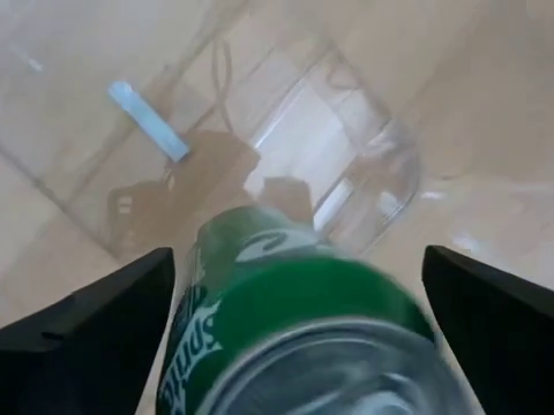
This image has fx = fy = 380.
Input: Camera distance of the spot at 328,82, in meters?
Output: 0.187 meters
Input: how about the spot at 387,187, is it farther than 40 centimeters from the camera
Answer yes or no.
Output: no
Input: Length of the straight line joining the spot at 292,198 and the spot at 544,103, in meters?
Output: 0.151 meters
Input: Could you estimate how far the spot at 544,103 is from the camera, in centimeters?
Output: 21.1 centimeters
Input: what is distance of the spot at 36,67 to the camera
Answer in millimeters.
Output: 160 millimeters
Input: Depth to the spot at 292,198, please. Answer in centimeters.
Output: 19.0 centimeters
